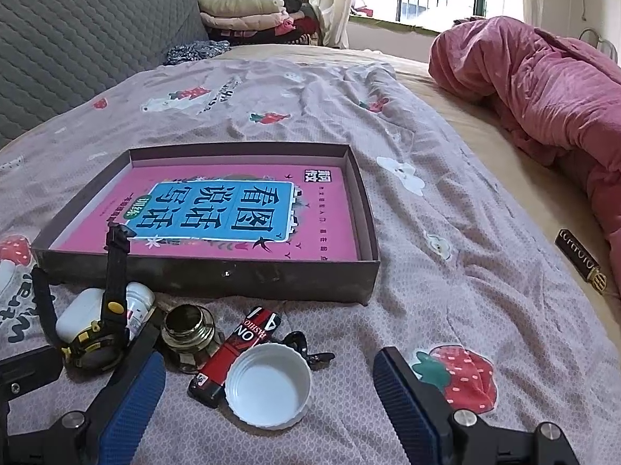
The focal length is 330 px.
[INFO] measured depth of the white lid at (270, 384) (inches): 7.3
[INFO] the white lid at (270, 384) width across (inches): 2.0
